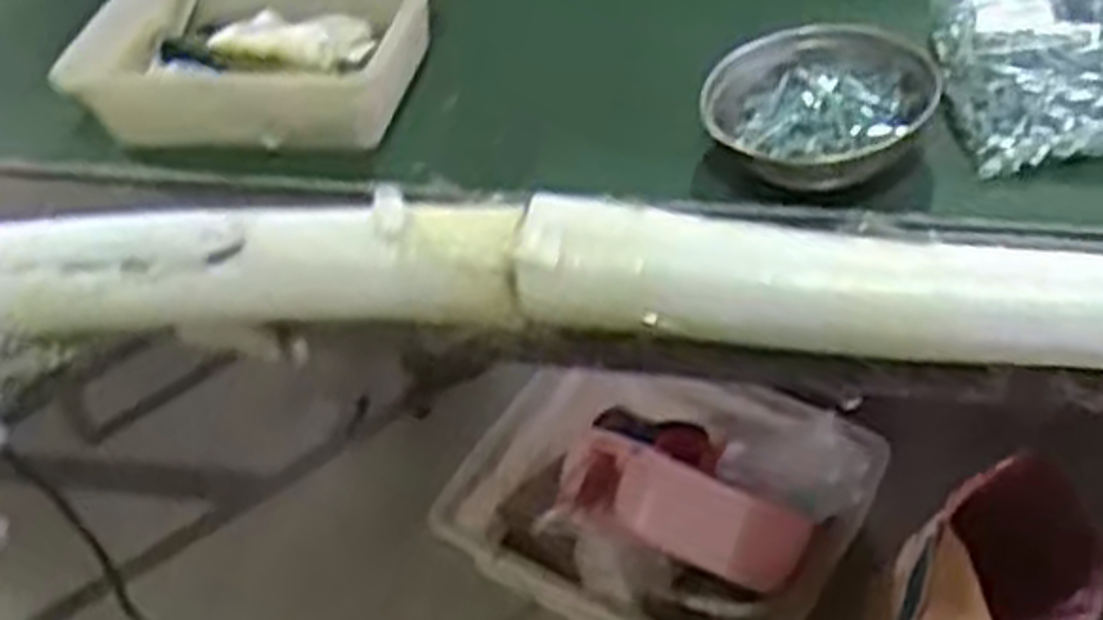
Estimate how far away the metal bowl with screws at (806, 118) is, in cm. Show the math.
Edges: (698, 104), (939, 104)
Actual size ≈ 15.6 cm
Size in the image = 939 − 698 = 241 px
Focal length ≈ 1320 px
Depth = focal length × actual size ÷ size in the image = 1320 × 15.6 ÷ 241 = 85.4 cm
